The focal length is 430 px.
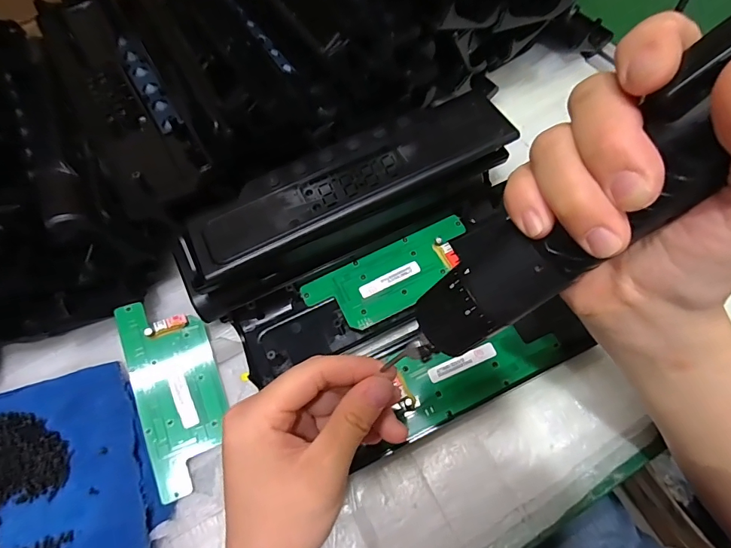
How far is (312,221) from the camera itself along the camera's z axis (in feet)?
0.970

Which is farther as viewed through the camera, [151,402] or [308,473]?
[151,402]

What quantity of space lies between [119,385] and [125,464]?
0.055 meters

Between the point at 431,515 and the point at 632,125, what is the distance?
240 mm

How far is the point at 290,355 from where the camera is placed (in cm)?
31.7

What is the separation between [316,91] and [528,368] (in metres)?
0.249

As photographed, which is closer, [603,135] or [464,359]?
[603,135]

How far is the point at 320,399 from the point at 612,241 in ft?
0.559

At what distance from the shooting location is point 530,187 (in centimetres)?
14.9

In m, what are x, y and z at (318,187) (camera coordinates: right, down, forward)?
(-0.033, -0.062, 0.305)

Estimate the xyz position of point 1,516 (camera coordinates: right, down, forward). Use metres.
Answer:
(-0.234, 0.156, 0.288)

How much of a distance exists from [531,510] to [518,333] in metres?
0.111

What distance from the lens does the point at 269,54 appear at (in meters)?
0.343

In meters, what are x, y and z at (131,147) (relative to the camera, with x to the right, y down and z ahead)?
(-0.178, -0.096, 0.335)

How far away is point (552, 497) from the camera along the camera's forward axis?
260 mm

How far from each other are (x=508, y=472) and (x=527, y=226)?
190 mm

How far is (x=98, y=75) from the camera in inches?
15.12

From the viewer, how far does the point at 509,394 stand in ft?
0.941

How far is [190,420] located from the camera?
0.988 feet

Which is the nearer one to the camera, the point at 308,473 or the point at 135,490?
the point at 308,473

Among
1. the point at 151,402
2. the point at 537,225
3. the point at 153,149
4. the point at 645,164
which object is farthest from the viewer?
the point at 153,149

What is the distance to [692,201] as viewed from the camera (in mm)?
135

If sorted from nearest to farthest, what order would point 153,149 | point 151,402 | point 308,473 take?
1. point 308,473
2. point 151,402
3. point 153,149
